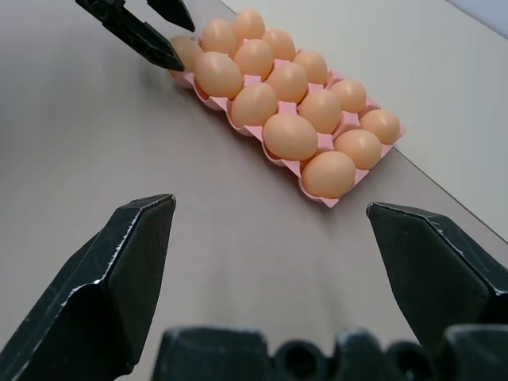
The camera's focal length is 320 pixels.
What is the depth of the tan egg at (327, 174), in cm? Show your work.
Real size ~ 4.3 cm
Endpoints: (302, 174), (355, 174)
Apparent size = 355 - 302 = 53 px
Depth = focal length * real size / apparent size = 320 * 4.3 / 53 = 26.0 cm
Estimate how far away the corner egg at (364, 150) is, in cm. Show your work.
Real size ~ 3.9 cm
Endpoints: (344, 133), (377, 161)
Apparent size = sqrt((377 - 344)**2 + (161 - 133)**2) = 43 px
Depth = focal length * real size / apparent size = 320 * 3.9 / 43 = 29.0 cm
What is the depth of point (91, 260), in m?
0.060
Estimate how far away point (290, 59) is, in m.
0.338
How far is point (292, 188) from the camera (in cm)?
29.2
